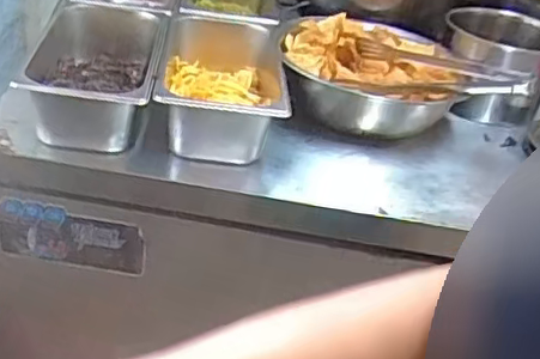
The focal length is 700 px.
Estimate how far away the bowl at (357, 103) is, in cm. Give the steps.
Edges: (290, 76), (463, 98)
True span ≈ 27.8 cm
Span in the image = √((463 - 290)² + (98 - 76)²) = 174 px
Distance = focal length × true span / span in the image = 700 × 27.8 / 174 = 111.8 cm
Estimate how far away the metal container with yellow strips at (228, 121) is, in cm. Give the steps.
Edges: (225, 19), (225, 165)
True span ≈ 21.4 cm
Span in the image = 165 - 19 = 146 px
Distance = focal length × true span / span in the image = 700 × 21.4 / 146 = 102.6 cm
